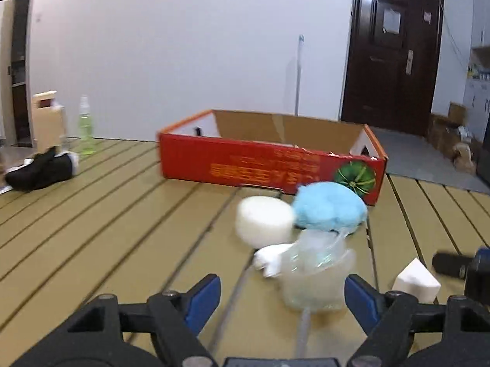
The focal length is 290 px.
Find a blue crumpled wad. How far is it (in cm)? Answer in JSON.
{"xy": [330, 208], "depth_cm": 31.5}
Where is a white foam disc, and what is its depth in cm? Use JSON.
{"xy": [264, 220], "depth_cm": 28.1}
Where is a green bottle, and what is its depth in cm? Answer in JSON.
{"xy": [85, 130], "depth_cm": 49.3}
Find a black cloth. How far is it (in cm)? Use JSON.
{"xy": [39, 171], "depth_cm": 35.5}
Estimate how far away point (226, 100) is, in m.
1.592
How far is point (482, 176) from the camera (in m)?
2.212
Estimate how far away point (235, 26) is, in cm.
138.6
